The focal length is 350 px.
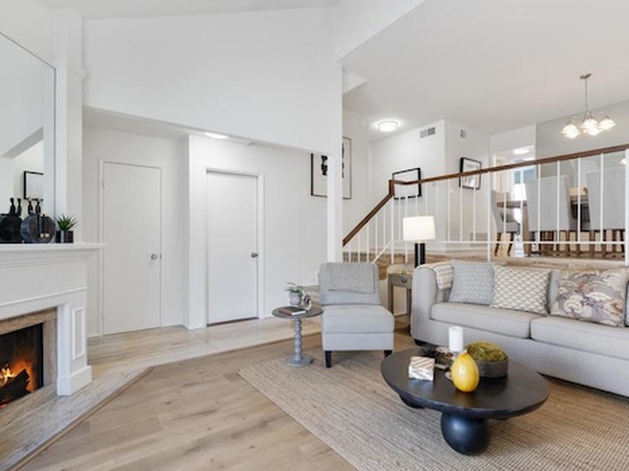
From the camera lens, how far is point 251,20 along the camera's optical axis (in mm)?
3853

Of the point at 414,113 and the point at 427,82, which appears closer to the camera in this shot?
the point at 427,82

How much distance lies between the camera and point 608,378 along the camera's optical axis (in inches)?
94.8

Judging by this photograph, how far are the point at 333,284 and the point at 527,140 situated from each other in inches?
208

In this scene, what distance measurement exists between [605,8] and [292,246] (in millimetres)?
4269

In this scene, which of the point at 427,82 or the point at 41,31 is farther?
the point at 427,82

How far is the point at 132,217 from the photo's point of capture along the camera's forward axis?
4.34 meters

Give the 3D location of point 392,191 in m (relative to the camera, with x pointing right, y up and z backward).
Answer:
(1.10, 0.60, -5.00)

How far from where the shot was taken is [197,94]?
3.47m

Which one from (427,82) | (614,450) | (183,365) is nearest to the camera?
(614,450)

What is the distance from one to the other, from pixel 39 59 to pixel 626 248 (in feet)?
16.3

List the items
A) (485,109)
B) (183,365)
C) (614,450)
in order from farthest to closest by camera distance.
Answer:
(485,109) → (183,365) → (614,450)

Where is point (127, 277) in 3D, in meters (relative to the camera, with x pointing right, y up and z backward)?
(-2.26, -0.52, -4.28)

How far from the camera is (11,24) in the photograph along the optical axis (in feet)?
7.80

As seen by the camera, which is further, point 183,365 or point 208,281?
point 208,281

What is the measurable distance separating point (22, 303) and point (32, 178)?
2.92 ft

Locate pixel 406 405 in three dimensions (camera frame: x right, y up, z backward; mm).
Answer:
(621, -1157, -2355)

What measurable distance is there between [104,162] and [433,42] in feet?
12.8

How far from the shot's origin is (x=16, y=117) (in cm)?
244

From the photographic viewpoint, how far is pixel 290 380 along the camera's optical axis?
2.83 meters

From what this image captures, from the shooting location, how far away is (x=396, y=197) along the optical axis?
21.1 ft

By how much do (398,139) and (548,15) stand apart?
131 inches

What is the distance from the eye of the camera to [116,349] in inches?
142
